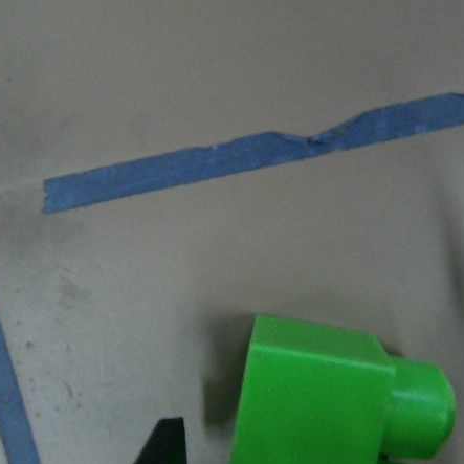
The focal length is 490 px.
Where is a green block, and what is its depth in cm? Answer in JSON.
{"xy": [325, 420], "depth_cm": 12.1}
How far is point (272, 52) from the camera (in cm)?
14.4
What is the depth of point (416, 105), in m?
0.146
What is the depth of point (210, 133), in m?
0.147
